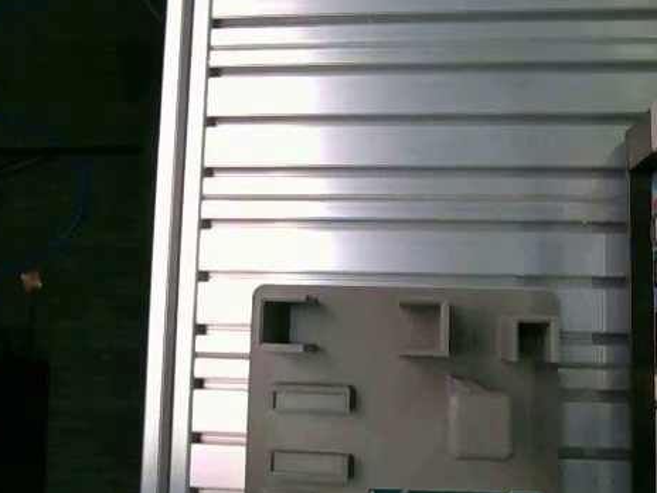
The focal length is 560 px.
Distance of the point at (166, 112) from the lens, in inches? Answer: roughly 17.8 inches
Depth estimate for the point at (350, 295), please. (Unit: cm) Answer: roughly 40.1 centimeters
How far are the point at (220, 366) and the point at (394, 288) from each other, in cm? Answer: roughly 14.1 centimeters
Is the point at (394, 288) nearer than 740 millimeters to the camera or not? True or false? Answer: true
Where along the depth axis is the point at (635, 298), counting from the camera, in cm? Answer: roughly 35.9 centimeters
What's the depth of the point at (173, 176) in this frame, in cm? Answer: roughly 44.1 centimeters
